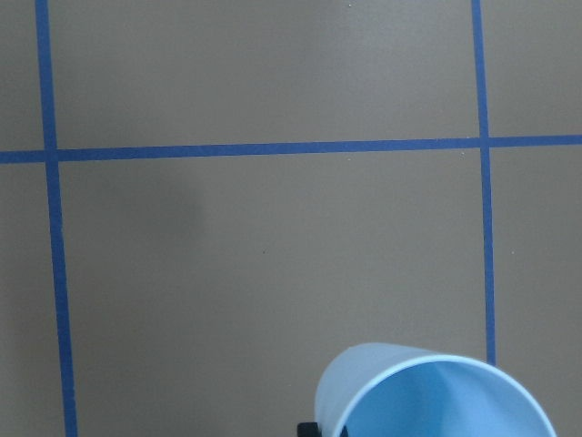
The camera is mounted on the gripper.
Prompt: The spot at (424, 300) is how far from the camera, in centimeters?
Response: Roughly 42.1 cm

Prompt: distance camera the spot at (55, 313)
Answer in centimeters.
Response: Roughly 36.5 cm

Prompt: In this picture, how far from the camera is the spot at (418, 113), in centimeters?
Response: Roughly 41.2 cm

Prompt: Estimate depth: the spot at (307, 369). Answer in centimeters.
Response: Roughly 40.4 cm

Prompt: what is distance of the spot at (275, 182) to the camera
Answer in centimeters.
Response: Roughly 39.2 cm

